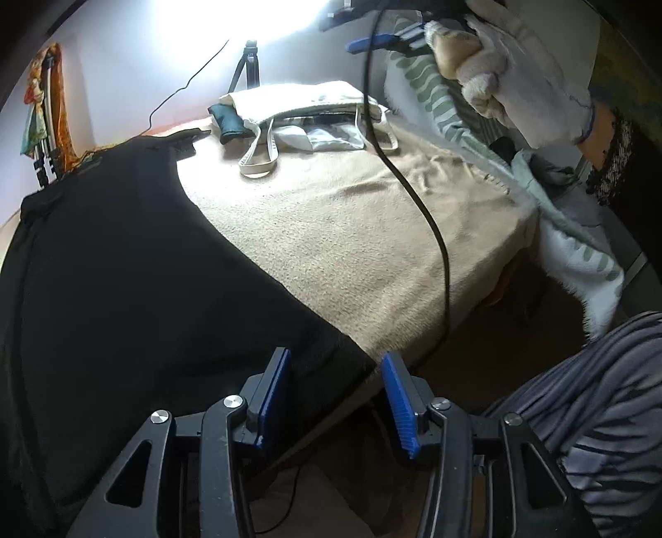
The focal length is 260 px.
lens-to-spot at (174,159) distance (cm) = 24.3
the spot at (309,154) depth (from camera) (cm) = 29.0
front-most of the spot at (275,198), the spot at (528,336) = spot at (275,198)
Distance (the spot at (174,159), the spot at (483,229)) (cm) = 37.7
depth at the spot at (518,161) (cm) = 48.1
the spot at (483,229) camera distance (cm) = 25.0
the spot at (447,296) depth value (cm) = 17.7
estimated 3D distance, the spot at (447,296) to the spot at (275,198) (cm) = 16.6
